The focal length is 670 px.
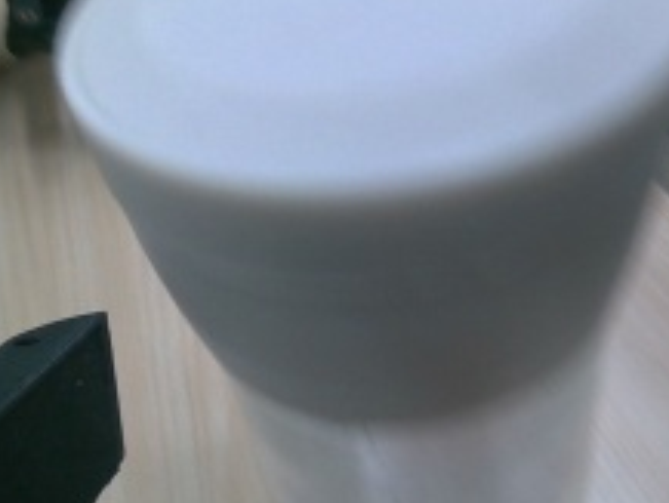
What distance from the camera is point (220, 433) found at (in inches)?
7.52

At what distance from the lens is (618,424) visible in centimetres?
18.0

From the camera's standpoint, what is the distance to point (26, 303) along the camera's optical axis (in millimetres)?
223

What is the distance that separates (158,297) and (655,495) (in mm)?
156

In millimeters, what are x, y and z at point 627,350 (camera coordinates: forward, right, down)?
(196, 89, 30)

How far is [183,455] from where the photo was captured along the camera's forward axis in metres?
0.190

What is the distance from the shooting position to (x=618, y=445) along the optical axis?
0.575 ft

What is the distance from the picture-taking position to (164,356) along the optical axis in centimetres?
20.7

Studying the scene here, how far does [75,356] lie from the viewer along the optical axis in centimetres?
8.5

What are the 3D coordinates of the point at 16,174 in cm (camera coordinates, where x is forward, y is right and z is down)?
(26.9, -12.3, -3.0)

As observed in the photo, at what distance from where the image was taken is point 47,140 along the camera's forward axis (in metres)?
0.282

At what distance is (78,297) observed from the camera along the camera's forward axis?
223mm

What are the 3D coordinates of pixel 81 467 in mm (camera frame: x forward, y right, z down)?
(86, -32, 28)
